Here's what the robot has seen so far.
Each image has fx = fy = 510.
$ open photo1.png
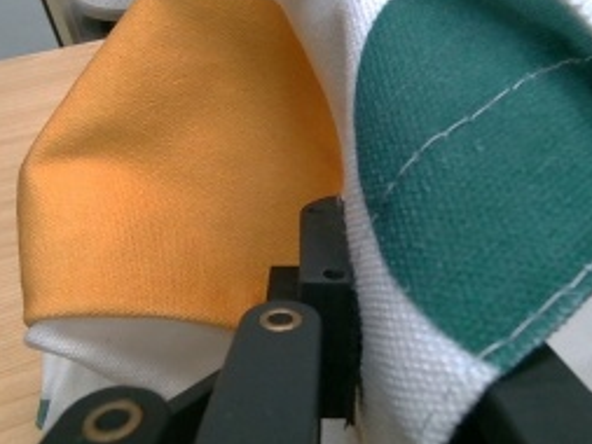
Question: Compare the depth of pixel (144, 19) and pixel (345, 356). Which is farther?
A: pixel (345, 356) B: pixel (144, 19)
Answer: B

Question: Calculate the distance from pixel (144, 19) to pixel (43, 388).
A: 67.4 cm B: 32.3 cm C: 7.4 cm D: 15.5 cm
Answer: D

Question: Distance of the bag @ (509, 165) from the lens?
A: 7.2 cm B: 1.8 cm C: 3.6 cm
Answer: A

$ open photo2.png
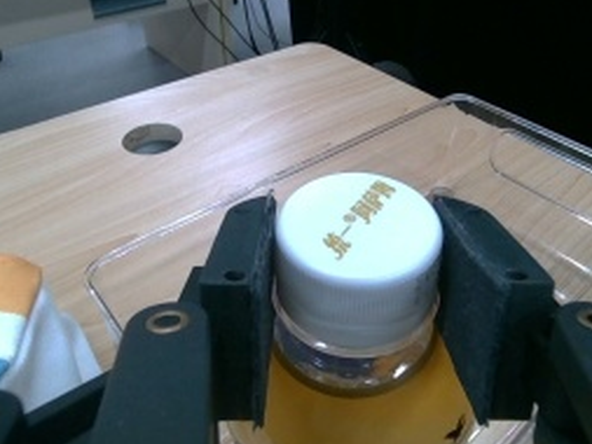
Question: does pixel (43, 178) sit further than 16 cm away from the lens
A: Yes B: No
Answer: A

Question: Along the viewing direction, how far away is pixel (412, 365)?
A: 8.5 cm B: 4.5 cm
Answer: A

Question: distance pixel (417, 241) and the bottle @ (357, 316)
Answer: 1.6 cm.

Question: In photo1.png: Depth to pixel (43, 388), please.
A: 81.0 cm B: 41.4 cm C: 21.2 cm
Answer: C

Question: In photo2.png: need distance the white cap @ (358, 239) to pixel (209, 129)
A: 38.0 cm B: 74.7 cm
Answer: A

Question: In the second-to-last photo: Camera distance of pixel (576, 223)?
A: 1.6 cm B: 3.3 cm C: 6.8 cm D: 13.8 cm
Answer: C

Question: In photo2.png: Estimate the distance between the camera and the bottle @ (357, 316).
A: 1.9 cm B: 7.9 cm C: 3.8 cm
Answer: B

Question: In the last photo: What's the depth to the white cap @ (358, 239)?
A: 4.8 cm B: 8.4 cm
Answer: B

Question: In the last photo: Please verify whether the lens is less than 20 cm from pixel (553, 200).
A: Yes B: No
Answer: B

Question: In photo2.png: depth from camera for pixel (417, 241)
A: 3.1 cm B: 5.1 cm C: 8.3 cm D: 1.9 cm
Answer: C

